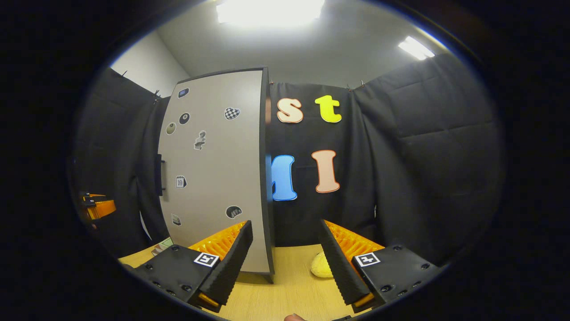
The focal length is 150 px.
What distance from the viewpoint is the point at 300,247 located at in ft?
2.007

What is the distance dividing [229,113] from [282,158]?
546 mm

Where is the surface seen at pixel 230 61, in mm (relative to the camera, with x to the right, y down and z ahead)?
(-751, -1586, 1333)

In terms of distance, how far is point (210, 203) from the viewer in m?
0.348

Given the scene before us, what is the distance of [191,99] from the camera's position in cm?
37.4

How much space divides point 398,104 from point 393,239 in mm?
925

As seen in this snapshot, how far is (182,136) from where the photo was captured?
35.8 cm

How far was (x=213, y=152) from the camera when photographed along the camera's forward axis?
14.39 inches

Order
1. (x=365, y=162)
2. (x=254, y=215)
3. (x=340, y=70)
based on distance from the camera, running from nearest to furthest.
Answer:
(x=254, y=215), (x=365, y=162), (x=340, y=70)

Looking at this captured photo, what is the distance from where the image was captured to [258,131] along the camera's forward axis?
1.269 ft

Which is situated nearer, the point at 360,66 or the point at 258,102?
the point at 258,102

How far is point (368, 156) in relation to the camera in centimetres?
80.9

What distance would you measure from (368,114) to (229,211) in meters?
1.045

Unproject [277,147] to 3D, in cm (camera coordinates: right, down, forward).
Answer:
(-5.6, -12.0, 90.7)

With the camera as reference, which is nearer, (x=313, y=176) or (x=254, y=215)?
(x=254, y=215)

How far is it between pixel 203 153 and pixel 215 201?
0.526 ft

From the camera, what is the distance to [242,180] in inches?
14.48

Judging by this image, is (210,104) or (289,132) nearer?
(210,104)

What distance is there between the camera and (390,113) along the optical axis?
65.8 centimetres

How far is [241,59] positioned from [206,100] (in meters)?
1.646

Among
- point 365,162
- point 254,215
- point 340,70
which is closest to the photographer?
point 254,215

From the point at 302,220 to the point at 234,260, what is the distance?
805mm

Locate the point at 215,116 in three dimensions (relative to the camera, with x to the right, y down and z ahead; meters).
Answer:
(-0.218, -0.165, 0.377)
